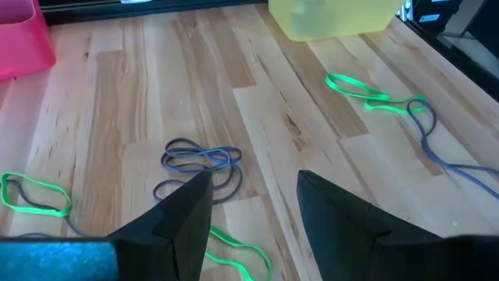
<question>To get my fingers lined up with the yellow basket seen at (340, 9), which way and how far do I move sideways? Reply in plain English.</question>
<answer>About 137 millimetres right, I think.</answer>
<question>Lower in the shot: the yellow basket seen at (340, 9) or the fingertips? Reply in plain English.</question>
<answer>The fingertips are lower in the shot.</answer>
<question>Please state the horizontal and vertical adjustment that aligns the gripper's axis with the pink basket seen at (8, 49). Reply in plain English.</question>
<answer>It's 270 millimetres left and 44 millimetres up in the gripper's frame.</answer>
